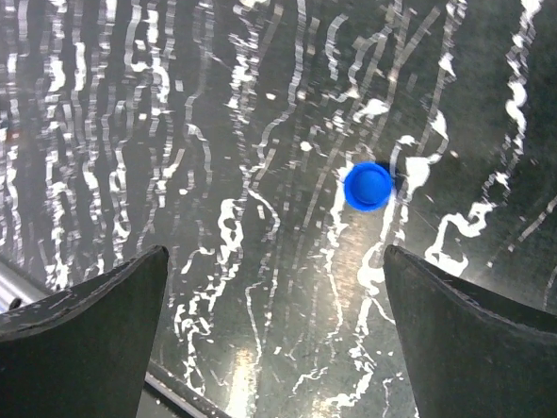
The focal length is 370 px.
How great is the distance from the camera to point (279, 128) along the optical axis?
0.28 m

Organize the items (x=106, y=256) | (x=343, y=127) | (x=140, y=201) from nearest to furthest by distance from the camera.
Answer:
(x=343, y=127) → (x=140, y=201) → (x=106, y=256)

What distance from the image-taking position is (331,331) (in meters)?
0.27

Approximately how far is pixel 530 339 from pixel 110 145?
0.42 metres

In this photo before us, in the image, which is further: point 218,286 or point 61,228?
point 61,228

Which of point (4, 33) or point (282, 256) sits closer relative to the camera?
point (282, 256)

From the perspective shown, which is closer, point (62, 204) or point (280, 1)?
point (280, 1)

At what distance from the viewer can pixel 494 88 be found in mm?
198

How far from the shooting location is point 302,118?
266mm

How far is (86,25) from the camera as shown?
1.325 feet

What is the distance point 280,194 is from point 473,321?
21.1 cm

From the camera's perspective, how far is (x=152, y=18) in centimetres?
34.3

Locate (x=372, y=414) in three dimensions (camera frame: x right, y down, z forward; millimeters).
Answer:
(67, 147, 261)

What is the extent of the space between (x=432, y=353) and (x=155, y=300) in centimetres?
9.4

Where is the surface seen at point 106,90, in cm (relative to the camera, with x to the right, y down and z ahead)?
(-18.6, -12.8, 39.6)

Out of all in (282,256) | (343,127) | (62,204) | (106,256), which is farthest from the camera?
(62,204)

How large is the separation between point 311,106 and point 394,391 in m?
0.20

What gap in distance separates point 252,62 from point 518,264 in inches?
8.91

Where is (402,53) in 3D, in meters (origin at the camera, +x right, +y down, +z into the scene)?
(0.076, -0.095, 0.222)

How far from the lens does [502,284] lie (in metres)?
0.21

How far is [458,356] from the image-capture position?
0.288 ft

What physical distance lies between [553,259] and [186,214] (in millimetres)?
279

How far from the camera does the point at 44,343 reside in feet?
0.23
